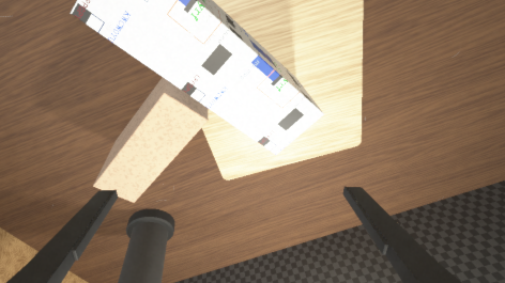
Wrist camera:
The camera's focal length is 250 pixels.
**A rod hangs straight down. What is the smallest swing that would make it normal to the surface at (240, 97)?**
0 degrees

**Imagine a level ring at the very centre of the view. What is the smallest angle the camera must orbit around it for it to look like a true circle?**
39 degrees

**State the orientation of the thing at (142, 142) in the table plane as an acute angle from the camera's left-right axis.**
47 degrees

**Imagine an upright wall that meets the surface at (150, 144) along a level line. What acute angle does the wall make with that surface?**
90 degrees

